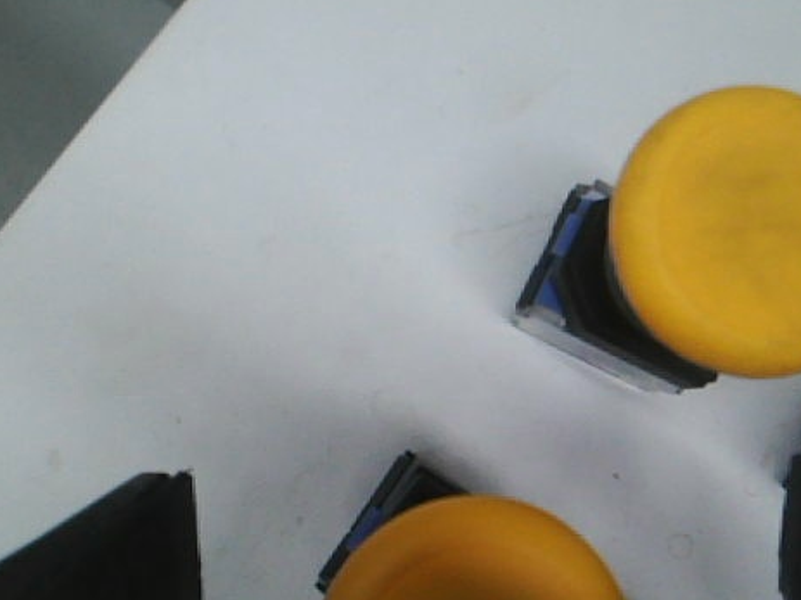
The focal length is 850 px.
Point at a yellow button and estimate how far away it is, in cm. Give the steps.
Location: (755, 225)
Edges: (753, 87), (753, 376)
Apparent span = 376 - 87 = 289 px
True span: about 3.8 cm
Distance = focal length * true span / apparent span = 850 * 3.8 / 289 = 11.2 cm
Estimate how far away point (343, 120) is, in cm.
18.0
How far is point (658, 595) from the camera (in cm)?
17.8
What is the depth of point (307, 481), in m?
0.17
